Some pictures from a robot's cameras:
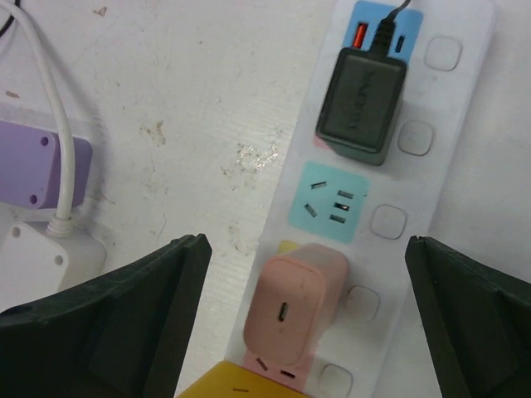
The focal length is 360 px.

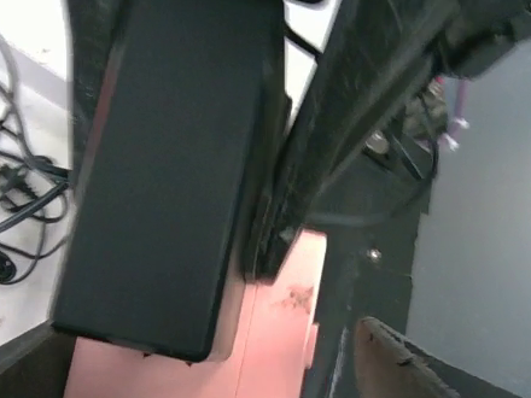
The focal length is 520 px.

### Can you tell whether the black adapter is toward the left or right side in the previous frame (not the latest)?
right

